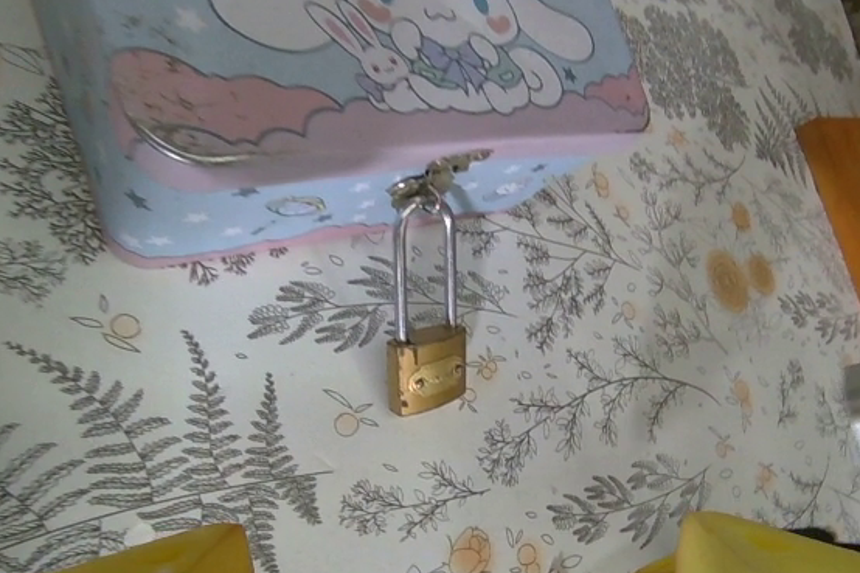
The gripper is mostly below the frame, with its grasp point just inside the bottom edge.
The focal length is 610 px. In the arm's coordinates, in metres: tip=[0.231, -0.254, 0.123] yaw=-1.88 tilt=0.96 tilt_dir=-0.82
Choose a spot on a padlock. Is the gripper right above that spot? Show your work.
Padlock: at (427, 371)
Where the gripper would land: (254, 548)
Gap right in the picture ≈ 0.046 m
Gap up in the picture ≈ 0.056 m
Picture right, in the arm's axes = (cos(yaw), sin(yaw)) = (cos(-1.88), sin(-1.88)) = (-0.304, -0.953)
Picture up, in the arm's axes = (-sin(yaw), cos(yaw)) = (0.953, -0.304)
Move = gap right * picture right + gap up * picture up = 0.046 * (-0.304, -0.953) + 0.056 * (0.953, -0.304) = (0.039, -0.061) m
Target = tip + move = (0.231, -0.254) + (0.039, -0.061) = (0.270, -0.315) m
Length of the move = sqrt(0.039^2 + (-0.061)^2) = 0.072 m
Lined up (within 0.02 m)? 0.072 >= 0.02, so no
